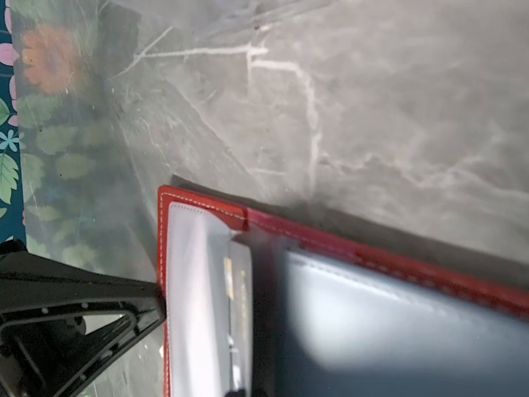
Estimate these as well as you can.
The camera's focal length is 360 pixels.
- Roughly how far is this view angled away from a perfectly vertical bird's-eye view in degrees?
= 49
